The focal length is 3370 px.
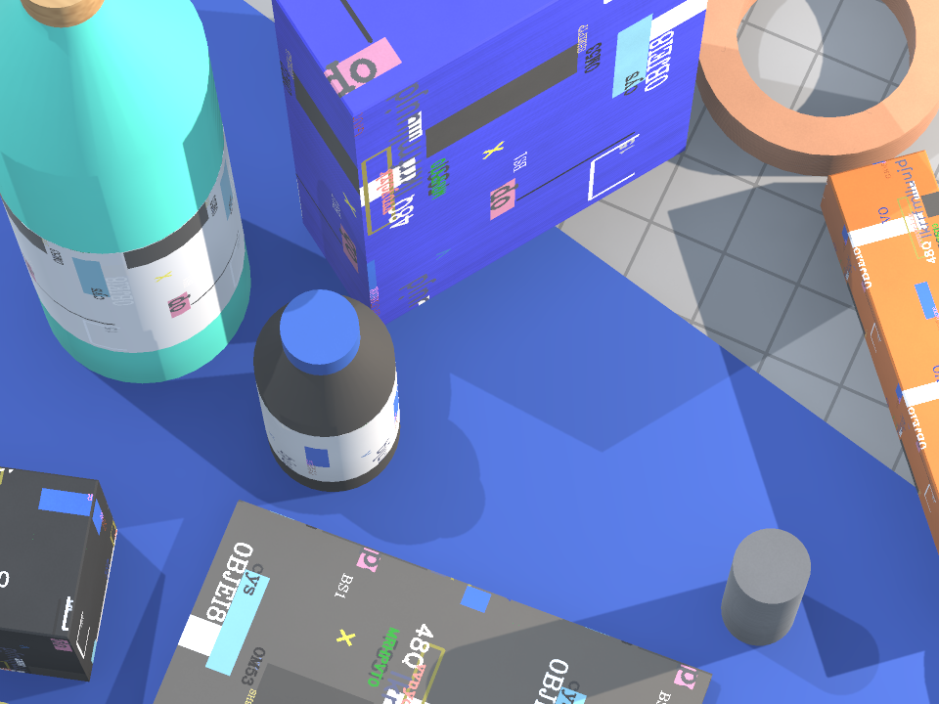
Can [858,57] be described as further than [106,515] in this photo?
Yes

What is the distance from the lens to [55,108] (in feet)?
3.81

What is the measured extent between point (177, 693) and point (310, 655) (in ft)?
0.18

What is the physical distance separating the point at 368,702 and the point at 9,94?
315 millimetres

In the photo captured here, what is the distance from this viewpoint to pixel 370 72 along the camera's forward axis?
1192 millimetres

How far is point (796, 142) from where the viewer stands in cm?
141.0

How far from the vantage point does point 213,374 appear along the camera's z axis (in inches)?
55.20

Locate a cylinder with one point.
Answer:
[765,586]

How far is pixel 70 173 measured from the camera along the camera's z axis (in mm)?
1180

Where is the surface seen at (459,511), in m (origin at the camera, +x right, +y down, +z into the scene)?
(-0.004, 0.066, 1.383)

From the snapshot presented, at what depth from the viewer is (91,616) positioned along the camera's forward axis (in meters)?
1.34

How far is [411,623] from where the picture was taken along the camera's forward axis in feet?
4.45

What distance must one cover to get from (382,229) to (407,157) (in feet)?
0.19

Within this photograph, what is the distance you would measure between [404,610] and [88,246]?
8.45 inches

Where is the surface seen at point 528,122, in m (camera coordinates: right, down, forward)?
(0.023, -0.088, 1.294)

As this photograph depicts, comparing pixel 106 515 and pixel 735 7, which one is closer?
pixel 106 515

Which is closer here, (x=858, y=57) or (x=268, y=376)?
(x=268, y=376)

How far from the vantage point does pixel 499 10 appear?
3.934 feet
